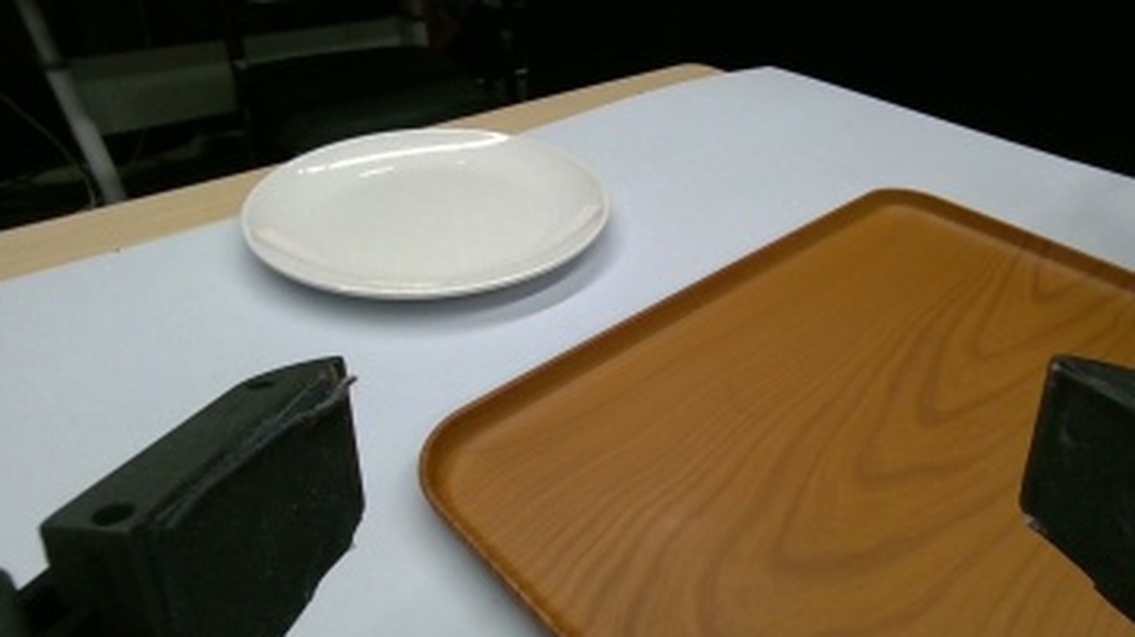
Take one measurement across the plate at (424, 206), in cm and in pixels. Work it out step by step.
Real size: about 19.5 cm
Edges: (241, 212), (606, 212)
Apparent size = 606 - 241 = 365 px
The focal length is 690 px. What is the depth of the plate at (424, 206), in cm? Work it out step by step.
Depth = focal length * real size / apparent size = 690 * 19.5 / 365 = 36.9 cm
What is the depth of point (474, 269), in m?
0.352
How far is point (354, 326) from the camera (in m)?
0.319
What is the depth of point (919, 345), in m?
0.335
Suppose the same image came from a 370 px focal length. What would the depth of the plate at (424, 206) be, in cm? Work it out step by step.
Depth = focal length * real size / apparent size = 370 * 19.5 / 365 = 19.8 cm
